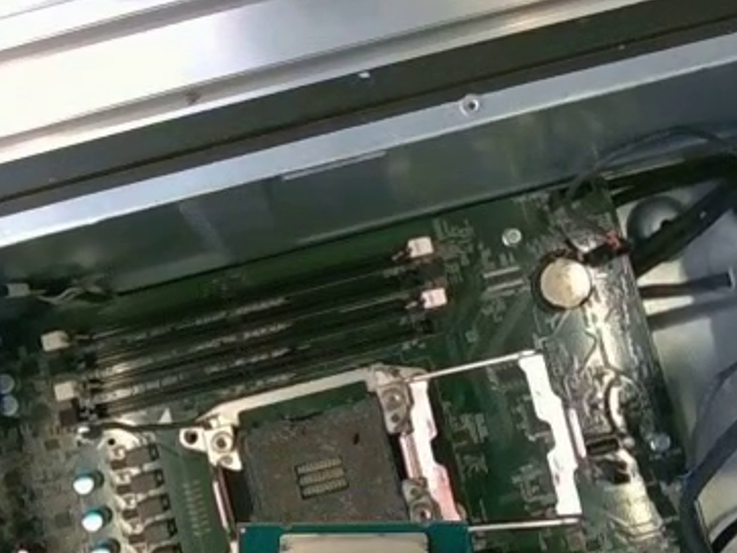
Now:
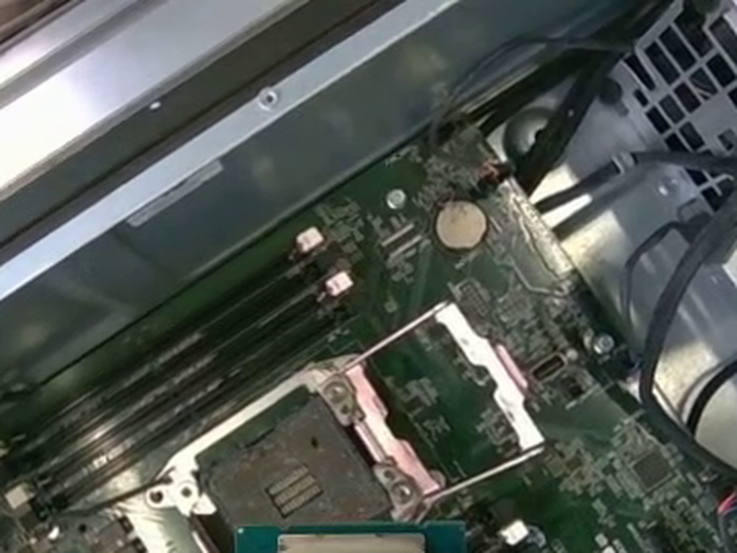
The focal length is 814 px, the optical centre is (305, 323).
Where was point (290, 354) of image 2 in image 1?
[361, 348]
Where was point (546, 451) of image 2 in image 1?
[572, 524]
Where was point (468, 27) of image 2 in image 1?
[664, 102]
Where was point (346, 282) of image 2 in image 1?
[440, 299]
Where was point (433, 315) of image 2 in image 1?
[518, 359]
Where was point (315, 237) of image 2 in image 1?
[426, 247]
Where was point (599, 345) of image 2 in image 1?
[655, 442]
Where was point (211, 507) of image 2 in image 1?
[238, 464]
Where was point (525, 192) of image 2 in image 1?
[634, 274]
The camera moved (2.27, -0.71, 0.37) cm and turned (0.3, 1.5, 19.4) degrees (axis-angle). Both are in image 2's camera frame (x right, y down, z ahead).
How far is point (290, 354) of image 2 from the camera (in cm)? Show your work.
In image 1: (361, 348)
Lens distortion: small
With the camera's turn undone = (361, 348) rotated by (-0.3, -1.5, -19.4) degrees = (346, 336)
Parallax in x = 346 - 290 = 56 px
Pixels from centre = 346 - 305 = 41 px
Depth = (focal length · move right - pixels from centre · move ahead) / parallax = (814 · 2.27 - 41 · 0.37) / 56 = (1847.78 - 15.17) / 56 = 1832.61 / 56 = 32.7 cm
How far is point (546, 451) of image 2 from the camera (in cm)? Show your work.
In image 1: (572, 524)
Lens distortion: small
With the camera's turn undone = (572, 524) rotated by (-0.3, -1.5, -19.4) degrees = (601, 431)
Parallax in x = 601 - 546 = 55 px
Pixels from centre = 601 - 305 = 296 px
Depth = (focal length · move right - pixels from centre · move ahead) / parallax = (814 · 2.27 - 296 · 0.37) / 55 = (1847.78 - 109.52) / 55 = 1738.26 / 55 = 31.6 cm
